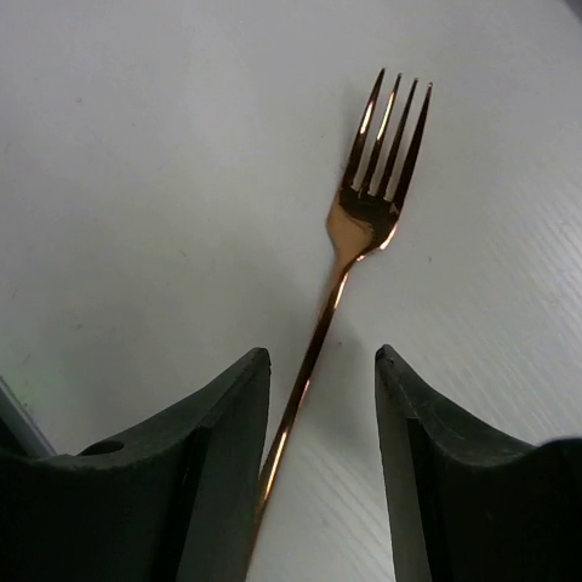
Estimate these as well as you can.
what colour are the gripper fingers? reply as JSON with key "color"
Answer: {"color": "black"}
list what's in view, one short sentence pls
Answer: A fork on a pale surface, with two dark gripper fingers at the bottom of the frame.
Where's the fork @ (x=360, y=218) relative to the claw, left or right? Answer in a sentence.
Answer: That's right.
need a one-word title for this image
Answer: Fork
